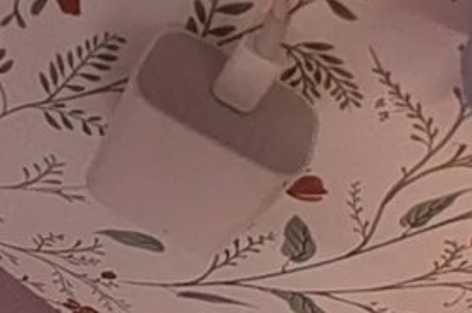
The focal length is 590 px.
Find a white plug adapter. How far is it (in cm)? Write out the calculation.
Location: (188, 167)
Endpoints: (119, 104), (280, 193)
Span in the image = sqrt((280 - 119)^2 + (193 - 104)^2) = 184 px
Actual span: about 3.9 cm
Distance = focal length * actual span / span in the image = 590 * 3.9 / 184 = 12.5 cm
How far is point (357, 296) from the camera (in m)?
0.185
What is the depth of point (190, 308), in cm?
22.6
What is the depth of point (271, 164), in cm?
11.9
